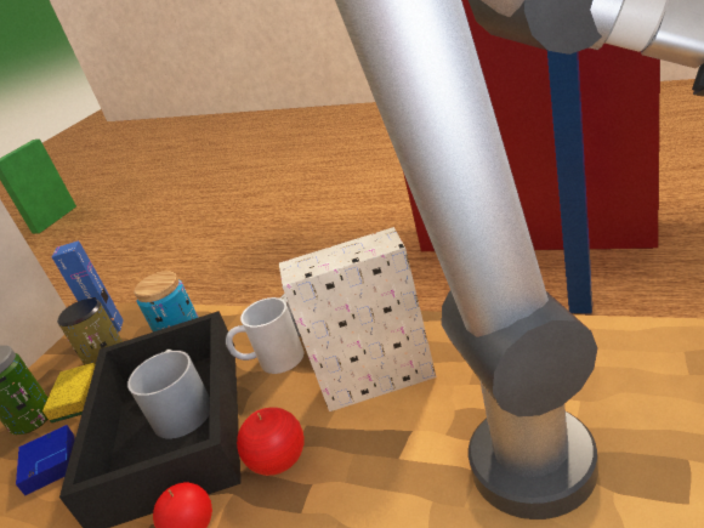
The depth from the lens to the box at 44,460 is 88.3 cm.
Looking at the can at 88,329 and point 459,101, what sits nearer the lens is point 459,101.
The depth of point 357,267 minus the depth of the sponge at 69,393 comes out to -24.5 cm.
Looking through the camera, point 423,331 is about 81.9 cm away.
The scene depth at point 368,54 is 42.4 cm.
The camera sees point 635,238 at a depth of 218.2 cm.
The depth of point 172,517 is 70.2 cm.
